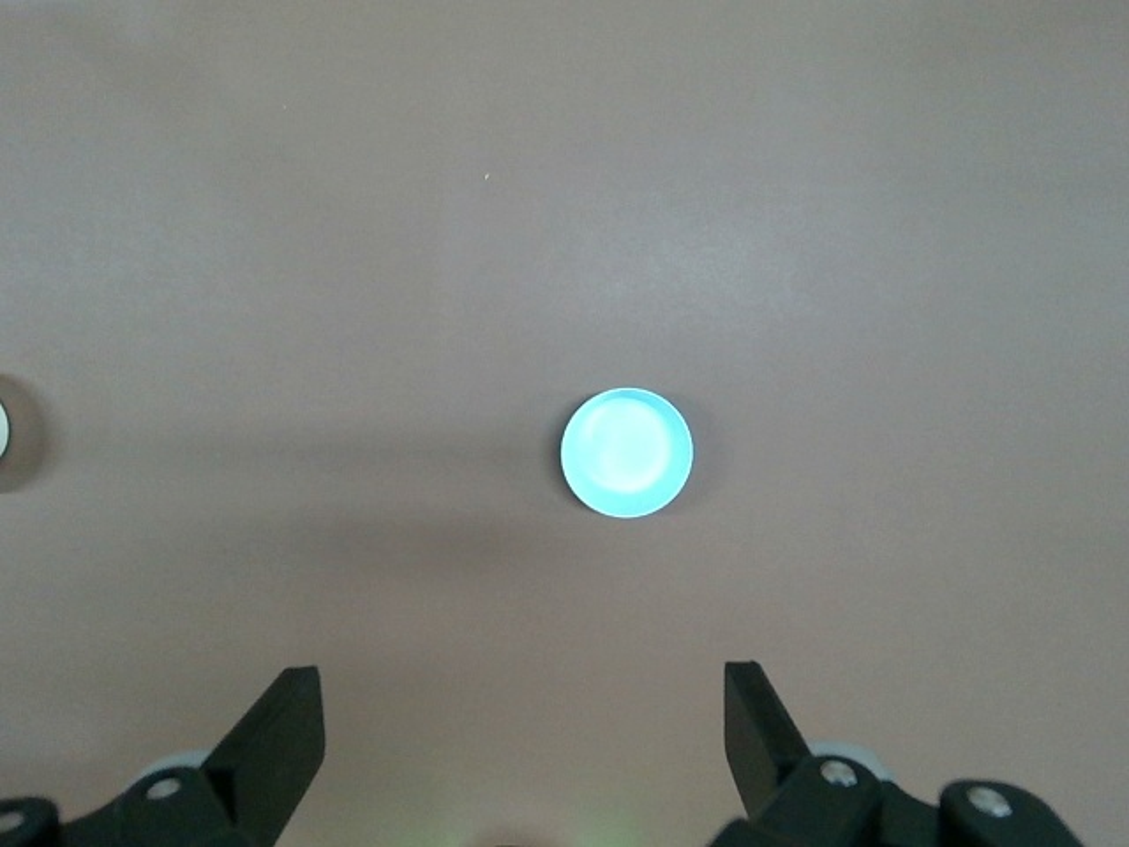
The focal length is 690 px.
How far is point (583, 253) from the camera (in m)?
0.640
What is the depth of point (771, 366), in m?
0.652
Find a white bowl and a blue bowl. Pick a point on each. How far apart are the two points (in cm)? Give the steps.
White bowl: at (2, 434), depth ≈ 66.2 cm
Blue bowl: at (627, 452), depth ≈ 65.1 cm
Offset in the image plane ≈ 61.0 cm
Depth offset = 66.2 − 65.1 = 1.1 cm
Distance = √(offset in the image plane² + depth offset²) = √(61.0² + 1.1²) = 61.0 cm
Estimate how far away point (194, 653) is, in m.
0.703
